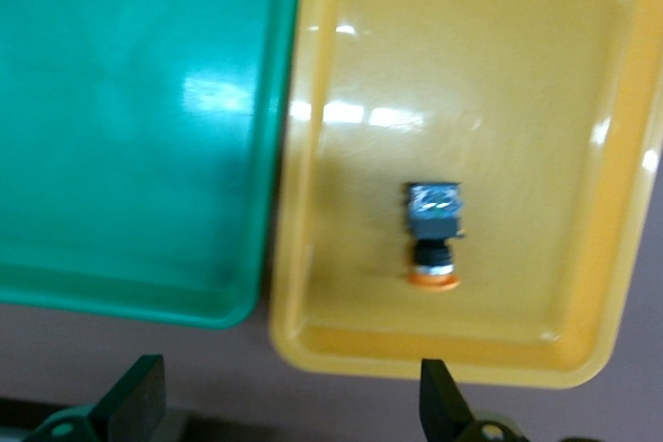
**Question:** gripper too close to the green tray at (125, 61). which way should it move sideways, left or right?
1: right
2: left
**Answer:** 1: right

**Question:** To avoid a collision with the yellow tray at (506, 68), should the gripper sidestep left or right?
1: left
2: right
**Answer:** 1: left

